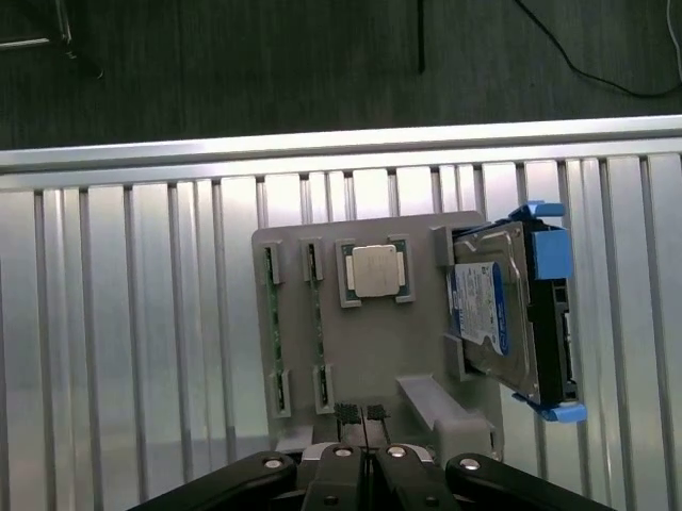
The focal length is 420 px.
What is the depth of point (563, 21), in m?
1.299
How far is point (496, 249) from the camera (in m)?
0.261
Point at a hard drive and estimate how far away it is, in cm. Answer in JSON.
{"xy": [509, 272], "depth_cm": 24.5}
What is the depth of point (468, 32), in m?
1.278
